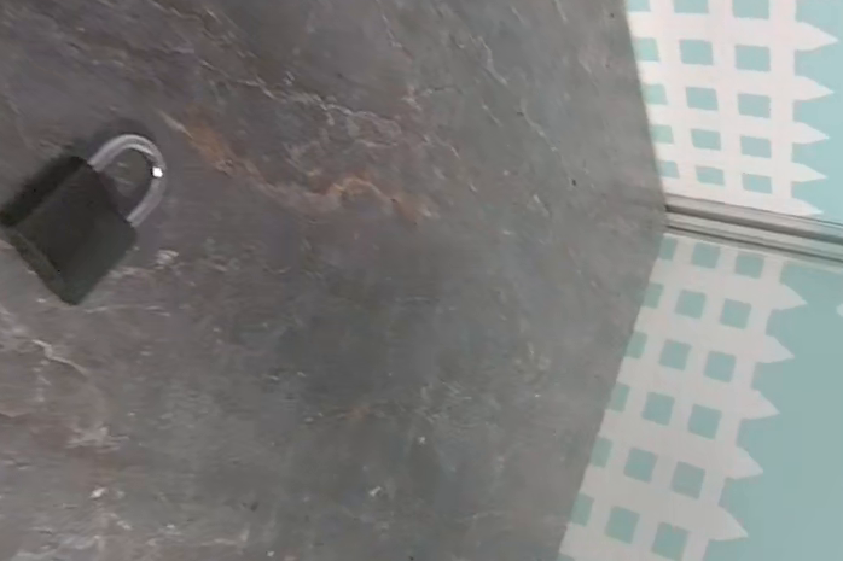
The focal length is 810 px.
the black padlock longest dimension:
2.1 inches.
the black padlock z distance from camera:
9.4 inches.
